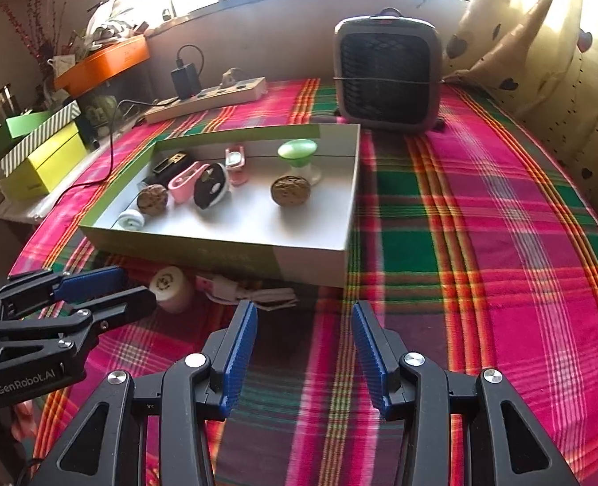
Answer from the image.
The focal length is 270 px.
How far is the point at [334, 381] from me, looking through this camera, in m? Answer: roughly 0.124 m
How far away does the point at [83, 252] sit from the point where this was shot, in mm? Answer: roughly 225 mm
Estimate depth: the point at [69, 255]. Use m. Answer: roughly 0.226 m
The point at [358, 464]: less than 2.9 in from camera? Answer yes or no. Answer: no
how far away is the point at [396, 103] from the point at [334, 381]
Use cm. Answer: roughly 26.0 cm
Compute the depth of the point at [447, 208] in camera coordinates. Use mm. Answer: roughly 190 mm
